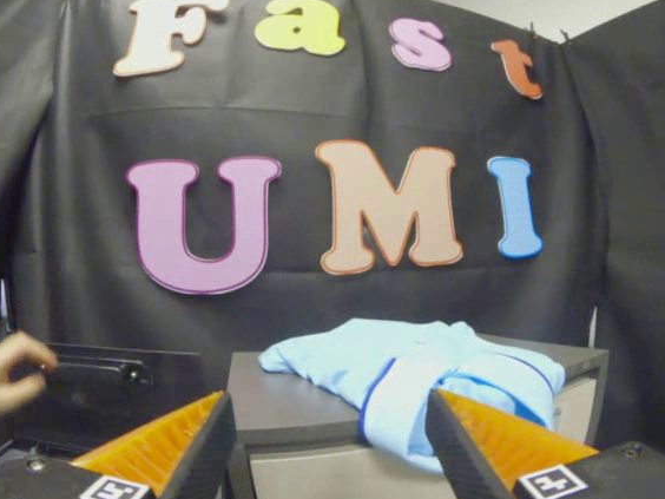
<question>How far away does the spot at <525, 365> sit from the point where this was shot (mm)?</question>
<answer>It's 282mm away.</answer>
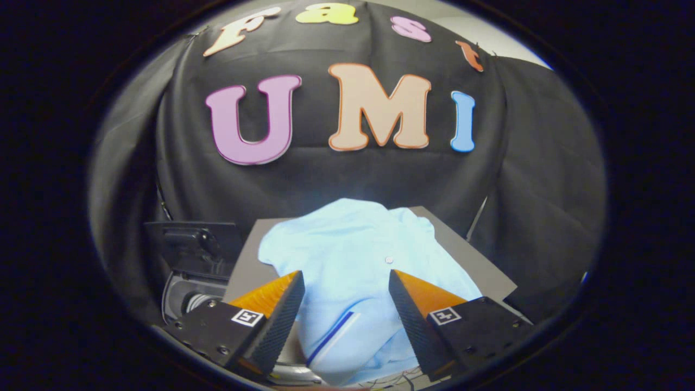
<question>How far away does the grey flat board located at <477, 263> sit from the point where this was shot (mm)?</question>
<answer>It's 181mm away.</answer>
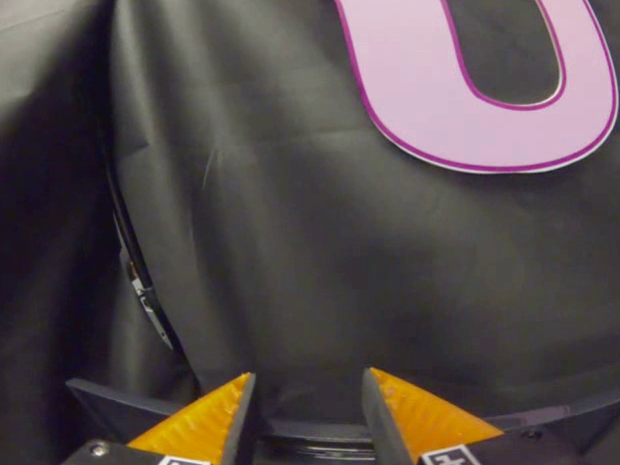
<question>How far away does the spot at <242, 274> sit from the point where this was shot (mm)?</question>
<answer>It's 353mm away.</answer>
